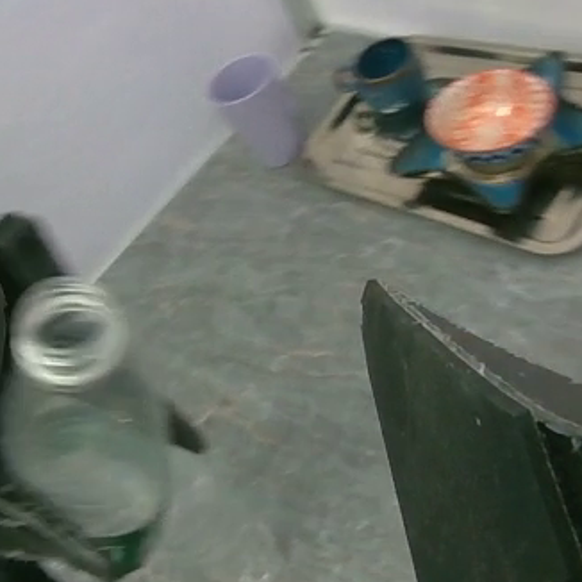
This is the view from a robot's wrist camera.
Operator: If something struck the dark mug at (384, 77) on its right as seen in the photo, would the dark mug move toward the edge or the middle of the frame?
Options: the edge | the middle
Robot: the middle
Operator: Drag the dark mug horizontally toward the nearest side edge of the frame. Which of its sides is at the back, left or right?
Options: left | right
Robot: left
